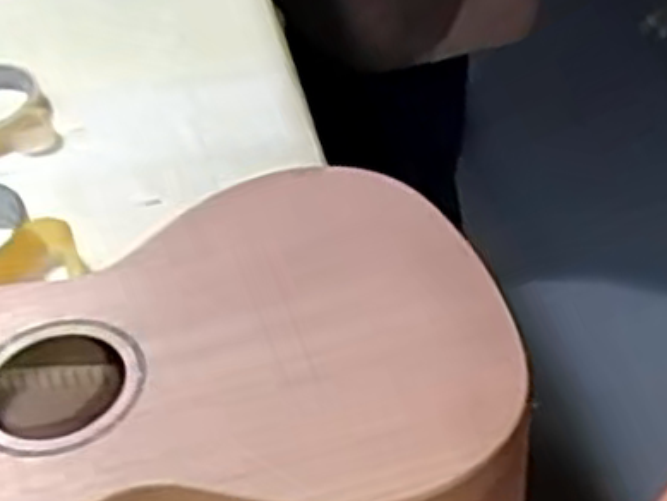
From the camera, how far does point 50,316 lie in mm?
499

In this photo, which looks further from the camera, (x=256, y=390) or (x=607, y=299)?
(x=607, y=299)

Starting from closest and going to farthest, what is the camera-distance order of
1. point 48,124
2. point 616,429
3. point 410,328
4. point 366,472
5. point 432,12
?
1. point 366,472
2. point 410,328
3. point 48,124
4. point 432,12
5. point 616,429

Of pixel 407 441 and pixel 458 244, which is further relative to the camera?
pixel 458 244

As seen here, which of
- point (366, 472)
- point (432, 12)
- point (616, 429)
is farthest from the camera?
point (616, 429)

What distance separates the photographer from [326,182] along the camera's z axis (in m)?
0.546

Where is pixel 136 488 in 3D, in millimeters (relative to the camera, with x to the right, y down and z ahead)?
(-74, 89, 426)

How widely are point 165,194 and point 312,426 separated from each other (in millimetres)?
266

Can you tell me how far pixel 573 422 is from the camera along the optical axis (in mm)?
1647

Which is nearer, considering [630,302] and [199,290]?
[199,290]

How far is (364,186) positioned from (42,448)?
195mm

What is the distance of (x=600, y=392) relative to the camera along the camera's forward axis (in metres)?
1.639

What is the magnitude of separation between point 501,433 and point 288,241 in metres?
0.140

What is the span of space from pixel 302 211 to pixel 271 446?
13.2cm

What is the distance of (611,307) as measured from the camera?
64.99 inches

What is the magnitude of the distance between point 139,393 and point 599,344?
4.179 feet

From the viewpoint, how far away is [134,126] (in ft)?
2.429

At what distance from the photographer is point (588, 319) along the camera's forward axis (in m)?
1.650

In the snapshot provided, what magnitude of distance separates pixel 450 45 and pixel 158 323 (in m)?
0.920

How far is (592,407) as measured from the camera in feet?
5.407

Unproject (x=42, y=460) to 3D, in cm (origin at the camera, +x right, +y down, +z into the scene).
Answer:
(-11.3, 8.2, 44.0)

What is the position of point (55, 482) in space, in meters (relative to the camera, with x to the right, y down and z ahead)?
(-0.106, 0.088, 0.430)

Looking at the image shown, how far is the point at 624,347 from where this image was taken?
1641mm
